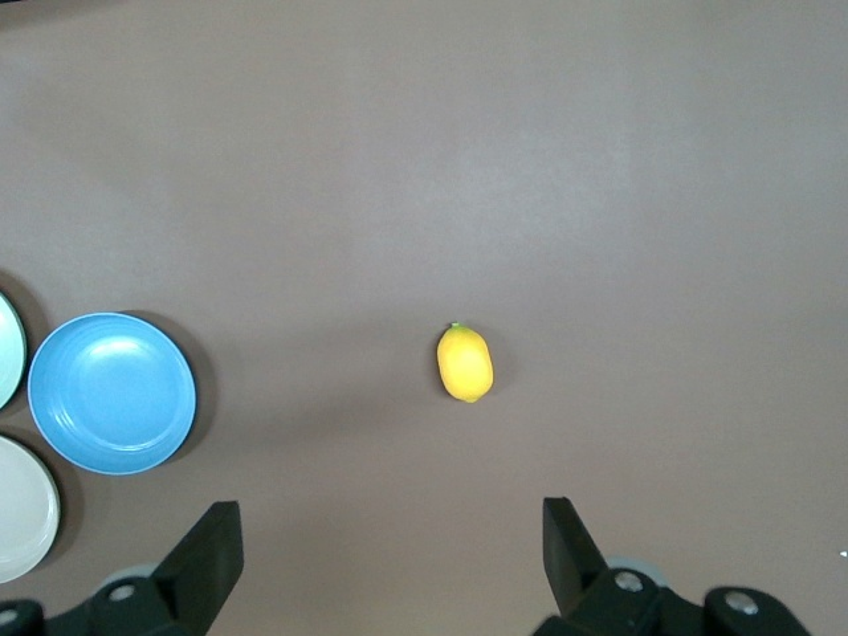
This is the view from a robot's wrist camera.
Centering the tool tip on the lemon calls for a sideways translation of five centimetres to the right.
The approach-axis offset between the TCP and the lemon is thirty-nine centimetres.
